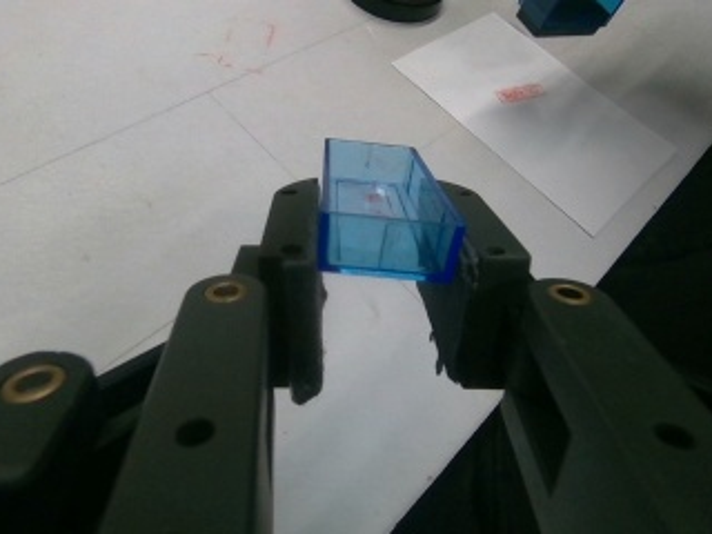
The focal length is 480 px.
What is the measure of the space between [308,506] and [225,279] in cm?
11.0

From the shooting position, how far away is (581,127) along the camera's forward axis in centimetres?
29.1

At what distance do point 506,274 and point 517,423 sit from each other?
0.084 ft

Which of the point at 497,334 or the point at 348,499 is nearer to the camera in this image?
the point at 497,334

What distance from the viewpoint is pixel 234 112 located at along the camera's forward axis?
9.36 inches

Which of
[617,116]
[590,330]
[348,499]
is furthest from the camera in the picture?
[617,116]

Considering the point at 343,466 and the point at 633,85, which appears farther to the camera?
the point at 633,85

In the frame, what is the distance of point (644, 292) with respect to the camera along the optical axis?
0.244m

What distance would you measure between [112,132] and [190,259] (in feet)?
0.251

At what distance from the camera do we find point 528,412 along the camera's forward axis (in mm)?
81

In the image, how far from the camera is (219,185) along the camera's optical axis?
0.704ft

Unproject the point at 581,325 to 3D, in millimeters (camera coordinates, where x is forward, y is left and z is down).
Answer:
(73, -34, 9)

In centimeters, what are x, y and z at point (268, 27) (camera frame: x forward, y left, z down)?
(27.6, 5.1, -13.8)

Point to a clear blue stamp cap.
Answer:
(383, 212)

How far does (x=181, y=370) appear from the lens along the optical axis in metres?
0.061

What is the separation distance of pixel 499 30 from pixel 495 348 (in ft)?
0.978

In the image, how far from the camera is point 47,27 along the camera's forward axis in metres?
0.238

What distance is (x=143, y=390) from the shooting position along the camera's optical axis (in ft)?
0.247
